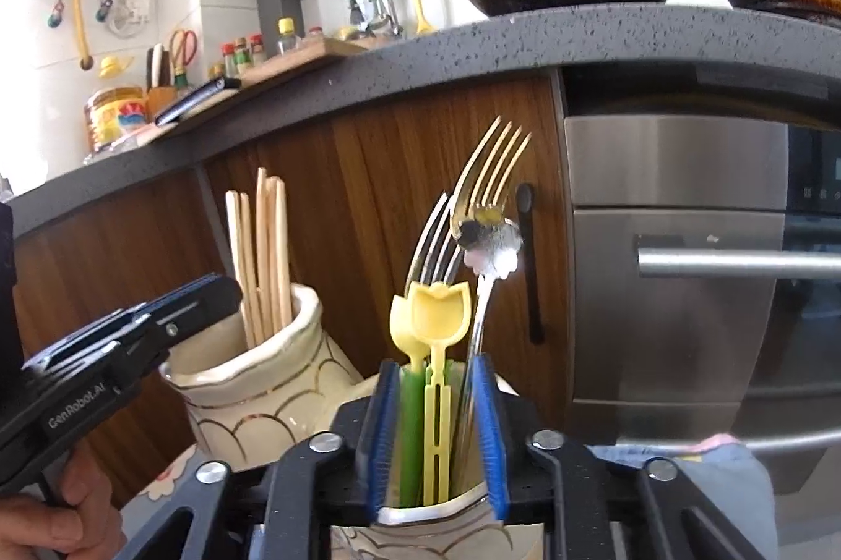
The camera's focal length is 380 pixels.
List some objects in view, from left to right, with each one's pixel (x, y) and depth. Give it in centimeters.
1. red scissors: [183, 44]; 66.0 cm
2. wooden chopstick: [232, 197]; 17.6 cm
3. white ceramic utensil holder: [245, 407]; 12.8 cm
4. wooden chopstick: [262, 207]; 18.2 cm
5. wooden chopstick: [282, 258]; 18.0 cm
6. yellow spatula: [440, 313]; 15.1 cm
7. silver spoon: [491, 243]; 14.3 cm

